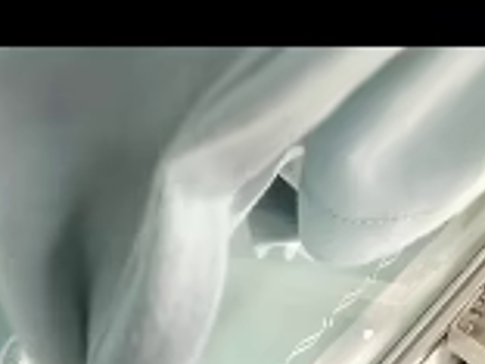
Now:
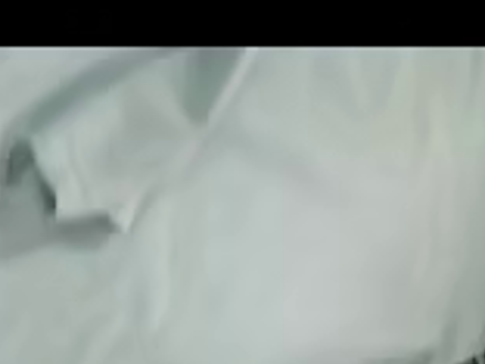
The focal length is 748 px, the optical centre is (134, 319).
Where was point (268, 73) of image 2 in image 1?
out of view
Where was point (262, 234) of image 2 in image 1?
out of view
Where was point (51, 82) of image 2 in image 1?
out of view
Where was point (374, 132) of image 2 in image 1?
out of view
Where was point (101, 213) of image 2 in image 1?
out of view
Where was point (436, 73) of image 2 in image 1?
out of view
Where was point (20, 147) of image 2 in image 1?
out of view
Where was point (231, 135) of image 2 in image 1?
out of view
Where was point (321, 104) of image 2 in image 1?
out of view
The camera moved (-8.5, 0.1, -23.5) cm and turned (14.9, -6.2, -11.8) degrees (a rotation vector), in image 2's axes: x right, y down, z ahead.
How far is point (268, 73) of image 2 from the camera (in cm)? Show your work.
In image 1: out of view, so can't triangulate
Estimated depth ≈ 34.4 cm
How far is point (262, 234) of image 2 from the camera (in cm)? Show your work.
In image 1: out of view, so can't triangulate
Estimated depth ≈ 38.1 cm
